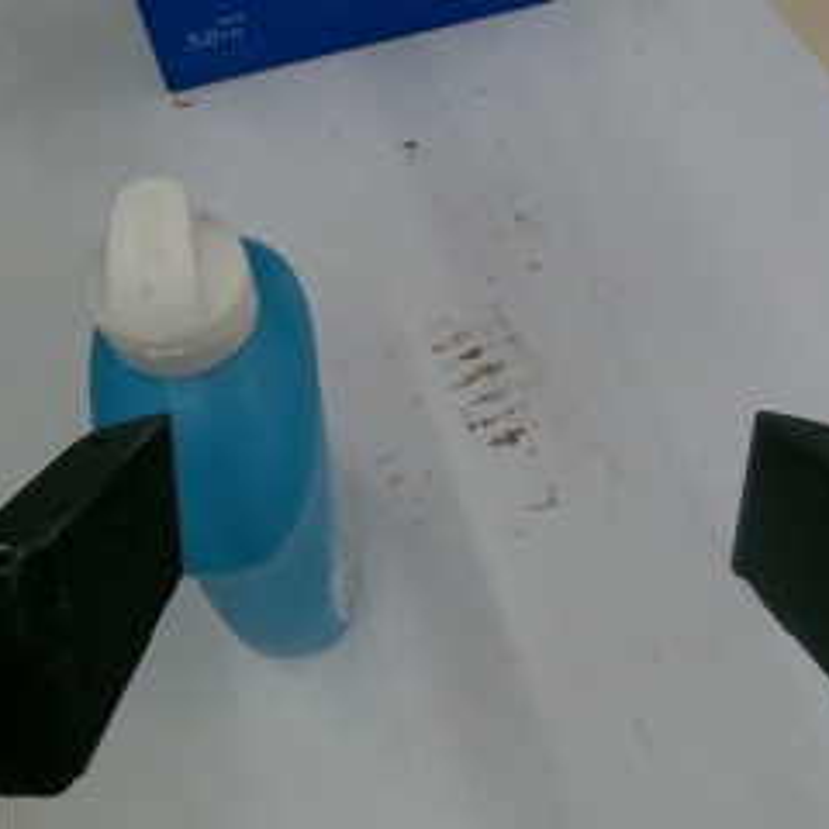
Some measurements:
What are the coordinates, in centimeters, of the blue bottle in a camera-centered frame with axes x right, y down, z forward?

(-3.6, -1.1, 14.9)

